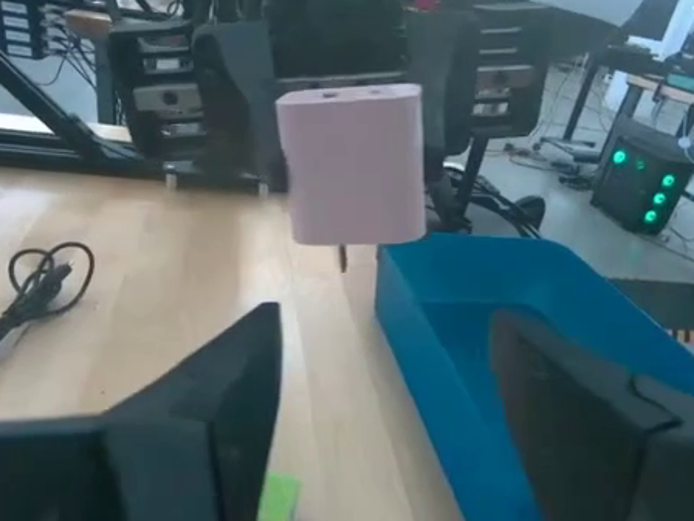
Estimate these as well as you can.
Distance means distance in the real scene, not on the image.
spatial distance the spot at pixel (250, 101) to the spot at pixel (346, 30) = 0.07 m.
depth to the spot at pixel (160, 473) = 0.05 m.
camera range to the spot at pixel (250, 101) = 0.17 m.
